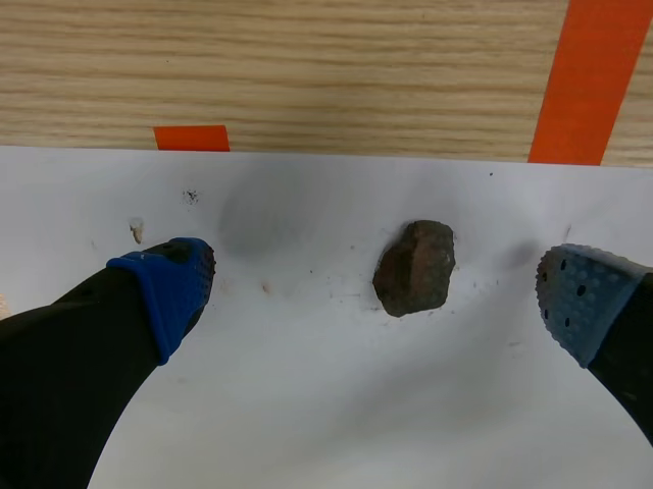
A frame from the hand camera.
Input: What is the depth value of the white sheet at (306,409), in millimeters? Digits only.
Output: 155
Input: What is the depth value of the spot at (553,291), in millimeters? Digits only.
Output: 104
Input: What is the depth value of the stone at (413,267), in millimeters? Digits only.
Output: 106
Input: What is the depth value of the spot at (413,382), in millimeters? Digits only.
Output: 148
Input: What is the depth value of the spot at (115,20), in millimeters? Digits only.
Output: 96
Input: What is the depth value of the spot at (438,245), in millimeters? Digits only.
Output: 109
